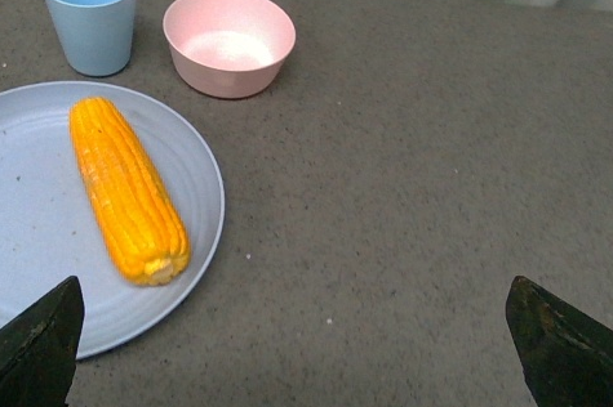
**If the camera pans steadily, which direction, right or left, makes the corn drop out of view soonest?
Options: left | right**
right

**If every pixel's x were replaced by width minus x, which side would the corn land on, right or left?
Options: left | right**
right

